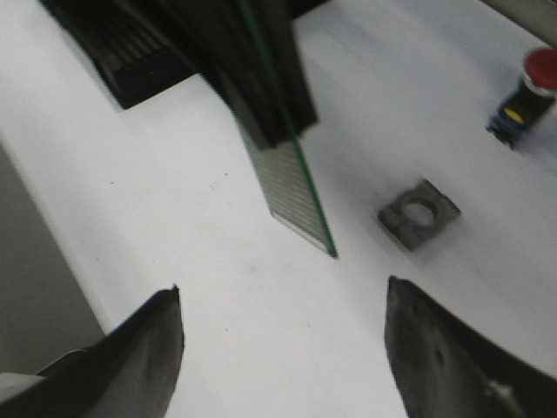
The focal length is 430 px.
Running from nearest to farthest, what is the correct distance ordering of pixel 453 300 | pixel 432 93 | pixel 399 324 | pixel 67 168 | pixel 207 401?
pixel 399 324, pixel 207 401, pixel 453 300, pixel 67 168, pixel 432 93

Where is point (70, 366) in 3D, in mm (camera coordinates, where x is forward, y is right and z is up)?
(79, -37, -30)

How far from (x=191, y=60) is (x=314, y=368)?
236 millimetres

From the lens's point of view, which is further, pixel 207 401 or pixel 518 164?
pixel 518 164

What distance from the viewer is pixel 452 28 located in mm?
451

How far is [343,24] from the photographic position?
1.495 ft

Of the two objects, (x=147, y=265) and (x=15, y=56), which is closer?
(x=147, y=265)

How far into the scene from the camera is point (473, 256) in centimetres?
33.1

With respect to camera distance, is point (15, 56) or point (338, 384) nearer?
point (338, 384)

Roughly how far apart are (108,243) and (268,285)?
12.9 cm

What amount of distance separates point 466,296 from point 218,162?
223mm

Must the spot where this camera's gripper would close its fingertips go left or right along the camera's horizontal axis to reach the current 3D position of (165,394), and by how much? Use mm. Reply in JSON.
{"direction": "left", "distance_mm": 28}

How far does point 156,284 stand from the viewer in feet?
1.050

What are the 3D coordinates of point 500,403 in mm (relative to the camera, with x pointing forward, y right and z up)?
(62, 32, -29)

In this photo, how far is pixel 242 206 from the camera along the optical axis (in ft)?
1.156

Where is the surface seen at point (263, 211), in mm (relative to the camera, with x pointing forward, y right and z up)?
(350, -10, -10)

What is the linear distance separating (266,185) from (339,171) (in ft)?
0.672

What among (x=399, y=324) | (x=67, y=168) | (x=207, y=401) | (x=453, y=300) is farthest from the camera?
(x=67, y=168)

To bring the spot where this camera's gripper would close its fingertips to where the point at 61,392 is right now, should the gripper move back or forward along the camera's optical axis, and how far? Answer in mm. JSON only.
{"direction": "back", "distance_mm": 47}

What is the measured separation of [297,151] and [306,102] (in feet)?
0.051

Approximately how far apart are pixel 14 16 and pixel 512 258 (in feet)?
1.763

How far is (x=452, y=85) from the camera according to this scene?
1.358ft

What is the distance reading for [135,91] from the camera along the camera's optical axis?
39.8 centimetres

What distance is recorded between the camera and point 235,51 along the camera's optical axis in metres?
0.111

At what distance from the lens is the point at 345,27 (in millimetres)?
453

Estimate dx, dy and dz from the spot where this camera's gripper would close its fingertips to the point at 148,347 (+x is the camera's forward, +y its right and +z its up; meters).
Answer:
(-0.027, -0.029, 0.001)

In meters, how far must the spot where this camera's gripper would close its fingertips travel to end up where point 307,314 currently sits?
0.201
